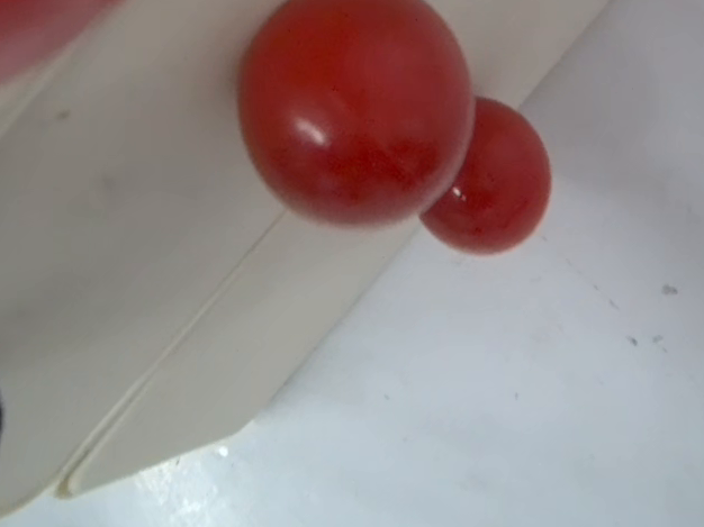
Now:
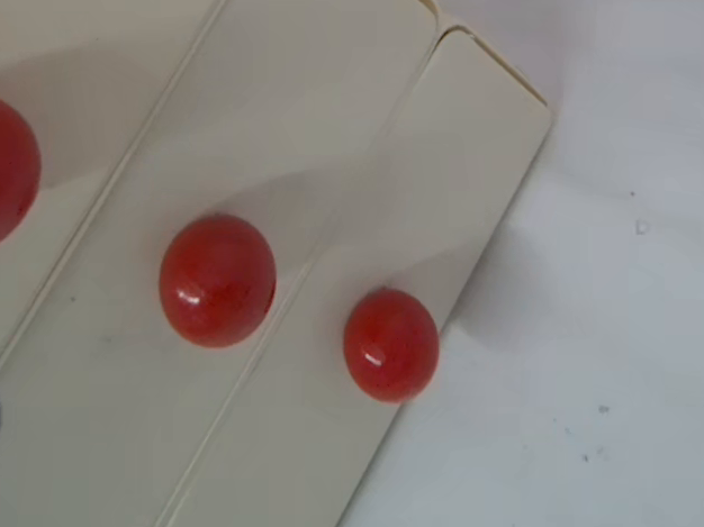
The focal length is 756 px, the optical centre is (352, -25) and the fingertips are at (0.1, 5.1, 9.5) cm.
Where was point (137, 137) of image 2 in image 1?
out of view
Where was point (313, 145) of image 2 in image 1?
out of view
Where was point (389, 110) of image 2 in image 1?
out of view
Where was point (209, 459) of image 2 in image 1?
[203, 316]
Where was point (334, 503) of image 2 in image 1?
[313, 333]
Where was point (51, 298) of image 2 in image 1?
[35, 108]
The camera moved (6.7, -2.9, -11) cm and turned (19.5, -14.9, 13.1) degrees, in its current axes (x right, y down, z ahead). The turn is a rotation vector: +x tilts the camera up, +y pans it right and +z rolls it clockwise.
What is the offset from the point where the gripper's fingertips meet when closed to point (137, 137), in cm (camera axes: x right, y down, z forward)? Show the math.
In image 1: out of view, so can't triangulate
Estimated depth ≈ 18.9 cm
Right of the camera ≈ -5.4 cm
Down from the camera ≈ 3.8 cm
From the fingertips = (right, down, depth) - fingertips = (-5.4, 3.8, 18.9) - (0.1, 5.1, 9.5) = (-5.5, -1.3, 9.4) cm
Is that point where the fingertips would close? no
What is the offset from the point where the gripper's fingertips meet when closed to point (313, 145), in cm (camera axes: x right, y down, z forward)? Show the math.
In image 1: out of view, so can't triangulate
Estimated depth ≈ 22.2 cm
Right of the camera ≈ -1.1 cm
Down from the camera ≈ 4.7 cm
From the fingertips = (right, down, depth) - fingertips = (-1.1, 4.7, 22.2) - (0.1, 5.1, 9.5) = (-1.2, -0.4, 12.7) cm
Is that point where the fingertips would close? no
